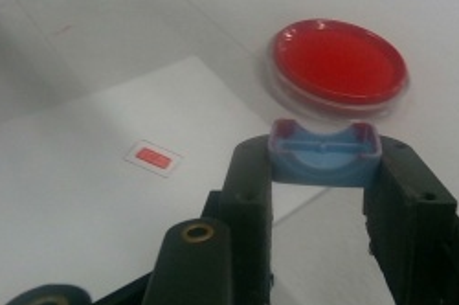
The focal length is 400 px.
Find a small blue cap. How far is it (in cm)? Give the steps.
Position in the image: (322, 153)
Opposite edges: (270, 152), (380, 155)
Size in pixels = √((380 - 270)² + (155 - 152)²) = 110 px
True size ≈ 2.3 cm
Depth = focal length · true size / size in pixels = 400 · 2.3 / 110 = 8.4 cm
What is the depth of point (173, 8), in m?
0.26
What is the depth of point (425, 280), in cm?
6.7
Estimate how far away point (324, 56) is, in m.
0.22
